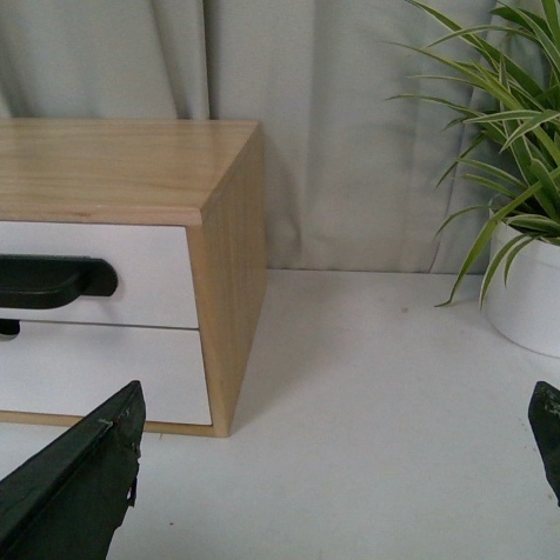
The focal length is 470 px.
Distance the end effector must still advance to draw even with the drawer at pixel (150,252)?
7.8 in
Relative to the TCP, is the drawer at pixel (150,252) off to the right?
No
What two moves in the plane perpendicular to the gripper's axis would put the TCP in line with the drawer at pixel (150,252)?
Left 3.9 in, down 2.4 in
